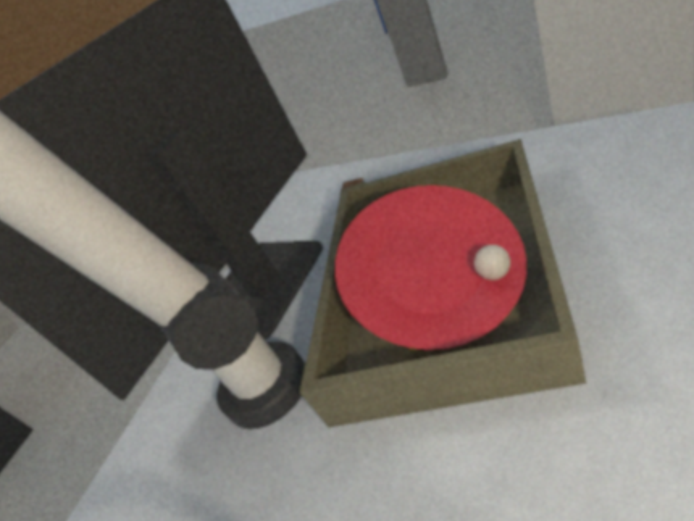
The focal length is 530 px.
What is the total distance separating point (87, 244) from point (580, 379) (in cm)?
49.5

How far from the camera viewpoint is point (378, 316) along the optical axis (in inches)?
25.08

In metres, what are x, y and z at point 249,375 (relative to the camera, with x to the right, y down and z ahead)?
(-0.115, 0.138, 0.649)

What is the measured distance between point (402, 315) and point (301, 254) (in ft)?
1.044

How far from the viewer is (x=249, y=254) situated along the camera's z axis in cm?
83.8

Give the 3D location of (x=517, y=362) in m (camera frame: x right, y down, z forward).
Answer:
(0.173, 0.103, 0.518)

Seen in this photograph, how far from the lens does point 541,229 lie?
620mm

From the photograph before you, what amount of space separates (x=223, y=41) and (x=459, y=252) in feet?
1.615

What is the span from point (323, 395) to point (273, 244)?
0.434 meters

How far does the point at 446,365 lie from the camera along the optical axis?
0.532 meters

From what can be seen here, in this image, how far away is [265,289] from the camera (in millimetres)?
867

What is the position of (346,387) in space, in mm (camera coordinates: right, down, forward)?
(0, 138, 574)

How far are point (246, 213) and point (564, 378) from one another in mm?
554

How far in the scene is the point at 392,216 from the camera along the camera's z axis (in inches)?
28.12

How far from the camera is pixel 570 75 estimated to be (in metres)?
1.635

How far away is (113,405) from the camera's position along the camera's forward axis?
6.224 feet

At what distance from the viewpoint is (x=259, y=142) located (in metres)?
0.902

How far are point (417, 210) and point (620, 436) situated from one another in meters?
0.374
